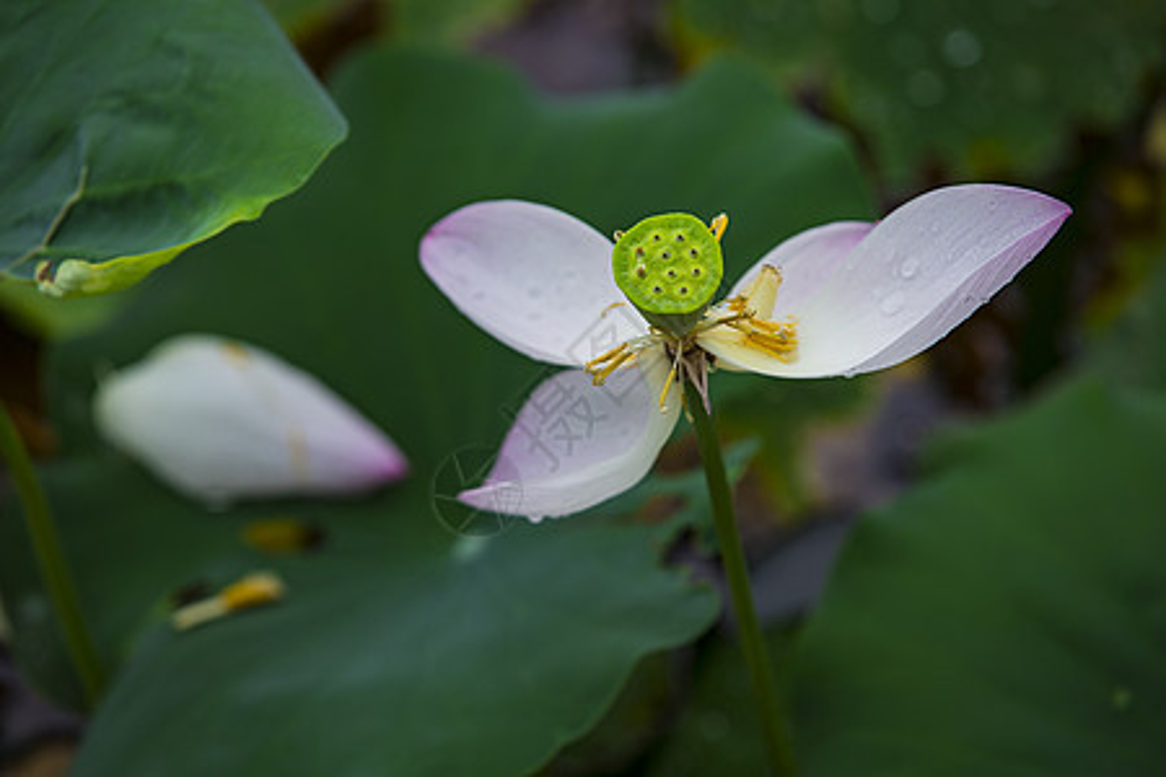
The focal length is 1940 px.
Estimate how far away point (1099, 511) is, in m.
0.749
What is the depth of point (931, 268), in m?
0.477
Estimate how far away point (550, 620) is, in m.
0.660
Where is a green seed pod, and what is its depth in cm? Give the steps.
Location: (669, 268)
Opposite edges: (656, 216), (685, 332)
Apparent span = √((685 − 656)² + (332 − 216)²) = 120 px
True span ≈ 3.1 cm
Distance from the camera = focal length × true span / apparent span = 1940 × 3.1 / 120 = 50.1 cm
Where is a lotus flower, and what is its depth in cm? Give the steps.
Location: (685, 335)
Opposite edges: (493, 335), (1068, 211)
Apparent span = √((1068 − 493)² + (335 − 211)²) = 588 px
True span ≈ 15.3 cm
Distance from the camera = focal length × true span / apparent span = 1940 × 15.3 / 588 = 50.5 cm
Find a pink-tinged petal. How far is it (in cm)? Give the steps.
Location: (913, 281)
Opposite edges: (755, 371), (1050, 198)
Apparent span = √((1050 − 755)² + (371 − 198)²) = 342 px
True span ≈ 8.5 cm
Distance from the camera = focal length × true span / apparent span = 1940 × 8.5 / 342 = 48.2 cm
